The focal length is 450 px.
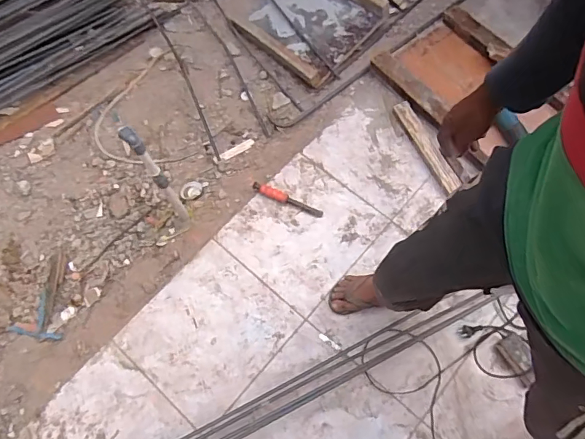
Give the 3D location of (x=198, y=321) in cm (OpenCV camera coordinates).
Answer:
(-27.1, 29.4, 132.2)

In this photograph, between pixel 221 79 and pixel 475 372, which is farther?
pixel 221 79

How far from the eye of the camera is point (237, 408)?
116.2 centimetres

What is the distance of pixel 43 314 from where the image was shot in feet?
4.622

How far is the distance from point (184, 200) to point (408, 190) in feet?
2.407

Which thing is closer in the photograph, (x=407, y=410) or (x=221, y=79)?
(x=407, y=410)

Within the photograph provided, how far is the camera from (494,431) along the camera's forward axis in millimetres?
1171

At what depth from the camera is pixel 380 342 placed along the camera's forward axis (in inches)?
48.31

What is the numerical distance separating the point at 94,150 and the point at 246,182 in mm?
574

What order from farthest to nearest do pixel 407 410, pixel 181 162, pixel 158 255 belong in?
1. pixel 181 162
2. pixel 158 255
3. pixel 407 410

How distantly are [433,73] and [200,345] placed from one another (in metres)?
1.177

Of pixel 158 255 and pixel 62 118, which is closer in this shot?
pixel 158 255

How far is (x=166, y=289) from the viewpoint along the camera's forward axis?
4.486 feet

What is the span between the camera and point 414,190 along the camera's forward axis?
143.0 cm

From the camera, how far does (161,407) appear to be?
1.237 m

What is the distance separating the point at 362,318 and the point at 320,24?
110.6 centimetres

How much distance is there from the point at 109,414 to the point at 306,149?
967mm

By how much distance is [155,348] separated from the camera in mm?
1300

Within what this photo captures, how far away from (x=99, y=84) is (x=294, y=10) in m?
0.791

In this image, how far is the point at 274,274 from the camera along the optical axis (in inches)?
53.50

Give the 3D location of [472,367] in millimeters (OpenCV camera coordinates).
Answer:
(493, 404, 1216)

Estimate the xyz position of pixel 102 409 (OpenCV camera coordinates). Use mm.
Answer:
(-509, 510, 1241)

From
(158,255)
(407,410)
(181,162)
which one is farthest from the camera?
(181,162)
